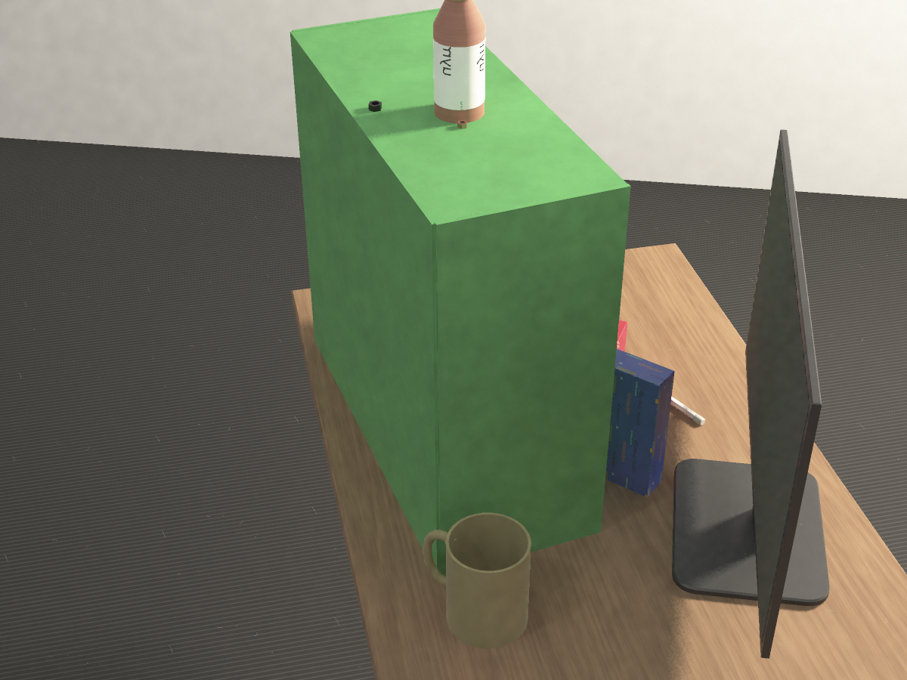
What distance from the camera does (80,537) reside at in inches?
108.73

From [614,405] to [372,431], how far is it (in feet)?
0.99

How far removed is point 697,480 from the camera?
5.106 feet

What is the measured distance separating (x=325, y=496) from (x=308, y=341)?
3.652 ft

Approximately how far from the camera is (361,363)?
1.57 metres

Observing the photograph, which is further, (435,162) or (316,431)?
(316,431)

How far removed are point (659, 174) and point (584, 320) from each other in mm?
2789

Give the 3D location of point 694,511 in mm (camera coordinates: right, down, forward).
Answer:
(280, 199, 1514)

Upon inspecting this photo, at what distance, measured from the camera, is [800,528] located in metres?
1.49

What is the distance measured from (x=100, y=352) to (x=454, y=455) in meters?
2.15

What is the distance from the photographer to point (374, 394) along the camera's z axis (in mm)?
1538

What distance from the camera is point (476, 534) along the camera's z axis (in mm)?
1377

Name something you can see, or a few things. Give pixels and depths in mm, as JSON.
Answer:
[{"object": "mug", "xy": [484, 594], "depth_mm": 1312}]

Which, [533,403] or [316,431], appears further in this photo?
[316,431]

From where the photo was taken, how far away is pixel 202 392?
316.8cm

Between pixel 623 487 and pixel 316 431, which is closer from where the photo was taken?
pixel 623 487

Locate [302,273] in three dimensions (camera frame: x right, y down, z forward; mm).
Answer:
(-418, -183, 3601)

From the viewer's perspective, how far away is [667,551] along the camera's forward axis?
1475 mm
